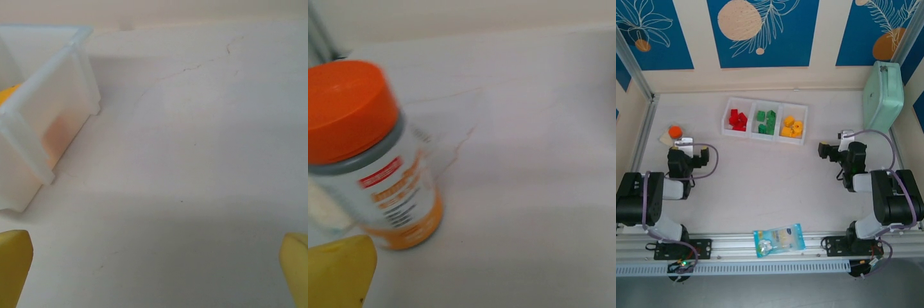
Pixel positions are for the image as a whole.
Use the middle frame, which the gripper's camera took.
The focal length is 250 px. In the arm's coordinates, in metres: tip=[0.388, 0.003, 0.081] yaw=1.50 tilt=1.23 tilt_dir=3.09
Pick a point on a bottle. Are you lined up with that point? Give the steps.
Bottle: pixel (355, 148)
Where the gripper would land, going straight down: (508, 301)
Error right in the image ≈ -0.057 m
Error up in the image ≈ 0.033 m
Image right, in the arm's axes = (cos(yaw), sin(yaw)) = (cos(1.50), sin(1.50)) = (0.071, 0.997)
Image up, in the arm's axes = (-sin(yaw), cos(yaw)) = (-0.997, 0.071)
Move = error right · image right + error up · image up = -0.057 · (0.071, 0.997) + 0.033 · (-0.997, 0.071) = (-0.037, -0.054) m
Goal = tip + move = (0.388, 0.003) + (-0.037, -0.054) = (0.351, -0.051) m
Length of the move = √((-0.037)² + (-0.054)²) = 0.065 m
Lined up (within 0.02 m)? 0.065 ≥ 0.02, so no
